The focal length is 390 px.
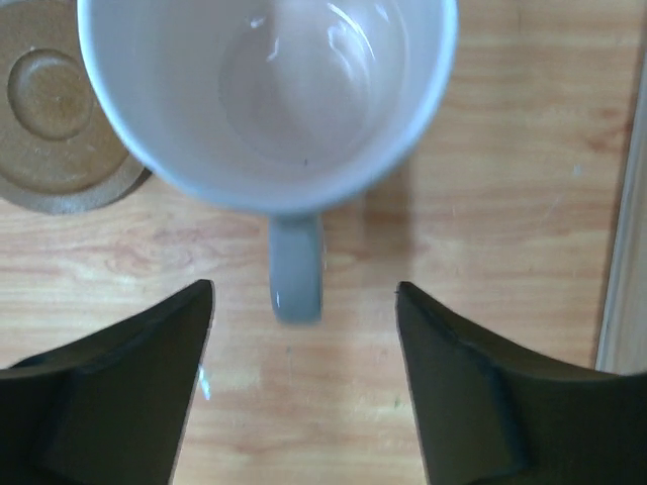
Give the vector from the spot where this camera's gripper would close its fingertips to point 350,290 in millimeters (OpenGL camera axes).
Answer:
(22, -6, -53)

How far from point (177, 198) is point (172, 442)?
0.119 meters

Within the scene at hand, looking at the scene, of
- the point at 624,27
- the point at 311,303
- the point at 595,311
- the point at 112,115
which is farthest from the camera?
the point at 595,311

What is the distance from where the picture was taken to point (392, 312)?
0.668 feet

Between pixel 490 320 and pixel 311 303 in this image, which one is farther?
pixel 490 320

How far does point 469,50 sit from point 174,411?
186 mm

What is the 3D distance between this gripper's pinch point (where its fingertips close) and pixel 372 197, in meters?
0.067

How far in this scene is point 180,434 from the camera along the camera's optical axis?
117 millimetres

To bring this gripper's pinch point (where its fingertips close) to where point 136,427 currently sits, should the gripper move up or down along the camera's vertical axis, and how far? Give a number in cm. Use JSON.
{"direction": "down", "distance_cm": 2.3}

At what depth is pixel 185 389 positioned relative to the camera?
12.1cm

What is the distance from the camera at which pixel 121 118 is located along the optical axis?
0.095m

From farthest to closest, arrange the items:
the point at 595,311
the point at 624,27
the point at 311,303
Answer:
the point at 595,311
the point at 624,27
the point at 311,303

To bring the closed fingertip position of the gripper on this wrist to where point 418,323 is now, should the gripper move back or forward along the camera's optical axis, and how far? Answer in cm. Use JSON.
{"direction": "back", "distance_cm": 2.9}

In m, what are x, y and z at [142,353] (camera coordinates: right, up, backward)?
(-0.042, -0.026, -0.091)

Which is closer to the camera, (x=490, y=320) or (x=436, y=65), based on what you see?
(x=436, y=65)

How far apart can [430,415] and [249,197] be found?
0.076 metres

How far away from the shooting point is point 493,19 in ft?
0.572

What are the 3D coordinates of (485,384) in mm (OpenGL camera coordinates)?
(30, -27, -72)

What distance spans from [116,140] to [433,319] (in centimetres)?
16.1

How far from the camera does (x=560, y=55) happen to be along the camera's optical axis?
0.176 metres

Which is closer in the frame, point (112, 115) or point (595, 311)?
point (112, 115)

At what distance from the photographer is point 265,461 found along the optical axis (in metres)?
0.224

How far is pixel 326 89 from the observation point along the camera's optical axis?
166 millimetres

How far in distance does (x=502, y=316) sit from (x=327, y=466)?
0.424 feet

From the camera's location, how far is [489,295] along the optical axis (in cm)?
20.0

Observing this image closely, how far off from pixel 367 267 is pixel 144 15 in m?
0.139

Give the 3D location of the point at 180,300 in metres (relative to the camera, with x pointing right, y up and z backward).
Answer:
(-0.043, -0.019, -0.120)
